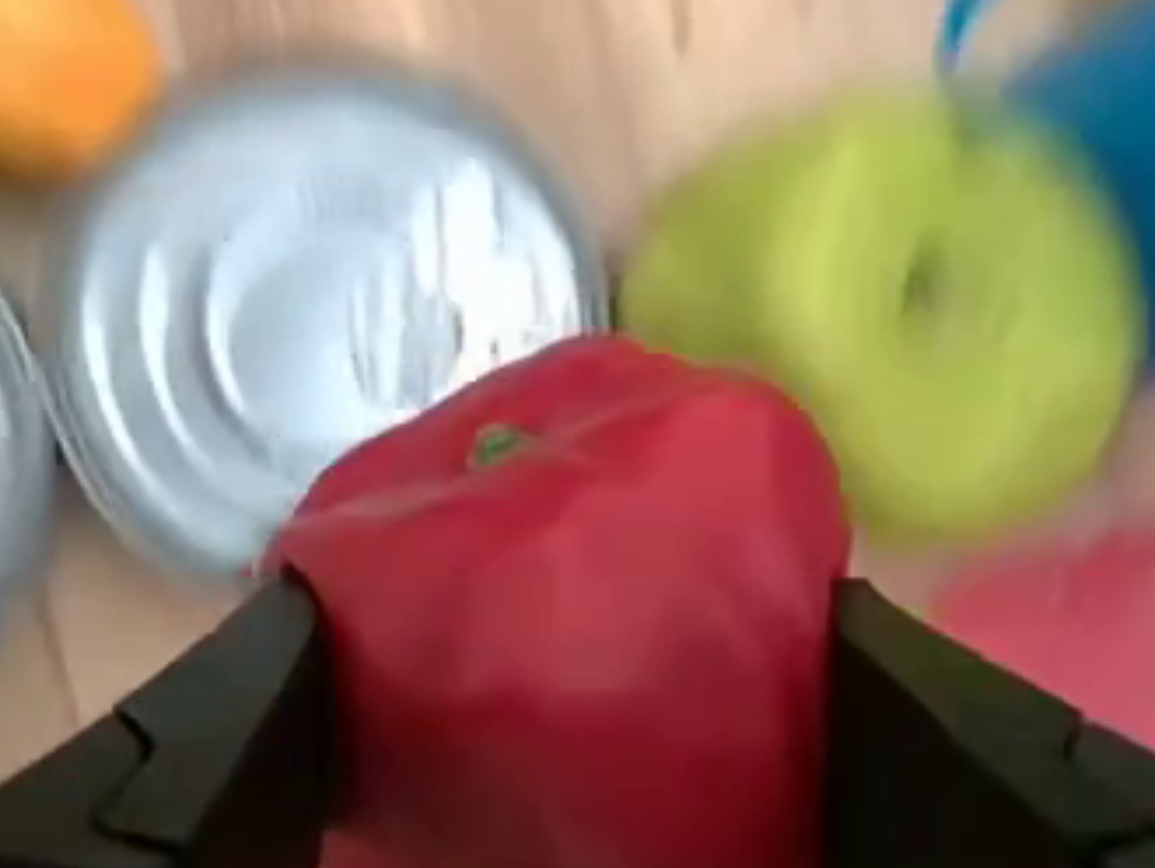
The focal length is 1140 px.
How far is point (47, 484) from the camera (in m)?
0.170
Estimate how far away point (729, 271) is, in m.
0.163
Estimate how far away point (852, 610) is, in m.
0.095
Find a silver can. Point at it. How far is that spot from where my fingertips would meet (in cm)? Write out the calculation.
Where the fingertips would meet: pixel (558, 623), depth ≈ 10.9 cm
Silver can: pixel (327, 250), depth ≈ 17.8 cm
Ahead = object depth - fingertip depth = 17.8 - 10.9 = 6.9 cm
Right of the fingertips ≈ -2.9 cm
Down from the fingertips ≈ -4.6 cm
Straight-line distance = √(ahead² + right² + down²) = √(6.9² + (-2.9)² + (-4.6)²) = 8.8 cm
